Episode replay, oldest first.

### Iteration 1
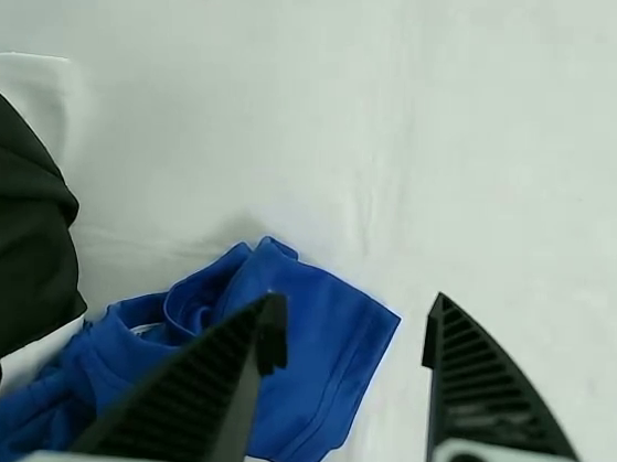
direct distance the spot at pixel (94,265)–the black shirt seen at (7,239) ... 2.6in.
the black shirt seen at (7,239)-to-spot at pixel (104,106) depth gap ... 2.2in.

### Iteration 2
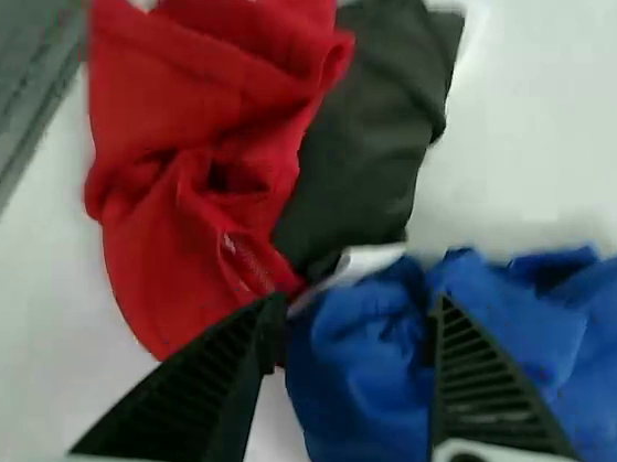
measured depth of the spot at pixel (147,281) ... 9.5in.
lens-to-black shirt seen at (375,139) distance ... 8.0in.
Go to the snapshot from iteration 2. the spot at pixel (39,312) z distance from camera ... 12.7in.
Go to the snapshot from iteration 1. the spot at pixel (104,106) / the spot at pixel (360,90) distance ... 5.6in.
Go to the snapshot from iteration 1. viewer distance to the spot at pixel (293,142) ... 10.5in.
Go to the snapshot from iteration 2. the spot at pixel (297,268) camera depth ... 8.2in.
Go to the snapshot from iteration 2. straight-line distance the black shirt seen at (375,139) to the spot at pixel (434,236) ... 3.2in.
